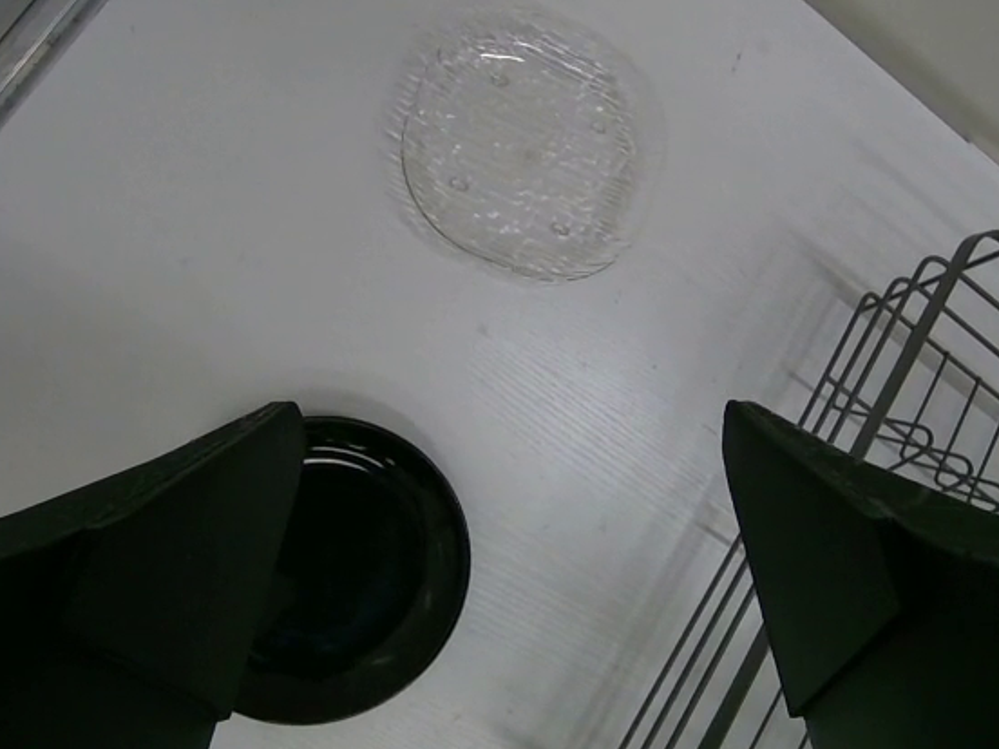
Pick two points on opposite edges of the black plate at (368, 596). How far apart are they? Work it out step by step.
Actual size ≈ 14.2 cm
Edges: (333, 719), (402, 439)
Size in the image = √((402 - 333)² + (719 - 439)²) = 288 px
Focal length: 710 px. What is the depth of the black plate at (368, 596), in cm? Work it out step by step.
Depth = focal length × actual size / size in the image = 710 × 14.2 / 288 = 35.0 cm
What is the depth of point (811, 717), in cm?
10.1
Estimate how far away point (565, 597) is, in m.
0.397
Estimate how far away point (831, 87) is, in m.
0.460
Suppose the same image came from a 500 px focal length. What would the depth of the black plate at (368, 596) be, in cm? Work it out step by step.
Depth = focal length × actual size / size in the image = 500 × 14.2 / 288 = 24.7 cm
